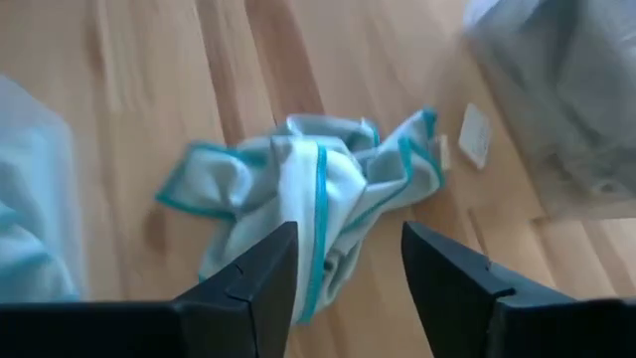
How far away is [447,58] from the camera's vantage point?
305 millimetres

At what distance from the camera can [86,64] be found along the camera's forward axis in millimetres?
283

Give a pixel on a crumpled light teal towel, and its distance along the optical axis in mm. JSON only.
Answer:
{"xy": [297, 189], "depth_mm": 182}

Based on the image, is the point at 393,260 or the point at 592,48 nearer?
the point at 592,48

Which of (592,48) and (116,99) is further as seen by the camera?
(116,99)

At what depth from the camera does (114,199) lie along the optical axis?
0.826 feet

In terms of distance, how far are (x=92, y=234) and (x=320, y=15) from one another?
27.3 cm

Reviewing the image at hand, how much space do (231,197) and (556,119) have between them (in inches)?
9.49

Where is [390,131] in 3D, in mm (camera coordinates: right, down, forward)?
(58, -42, 281)

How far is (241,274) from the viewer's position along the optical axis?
6.8 centimetres

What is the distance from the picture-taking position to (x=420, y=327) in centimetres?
24.0

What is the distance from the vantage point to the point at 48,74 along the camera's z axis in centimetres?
27.8

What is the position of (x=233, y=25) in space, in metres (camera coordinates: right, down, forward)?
(-0.085, -0.146, 0.302)

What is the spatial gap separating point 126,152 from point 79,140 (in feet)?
0.136

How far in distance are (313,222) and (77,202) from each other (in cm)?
20.0

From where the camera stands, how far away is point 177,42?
29.4cm

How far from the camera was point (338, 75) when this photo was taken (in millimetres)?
293
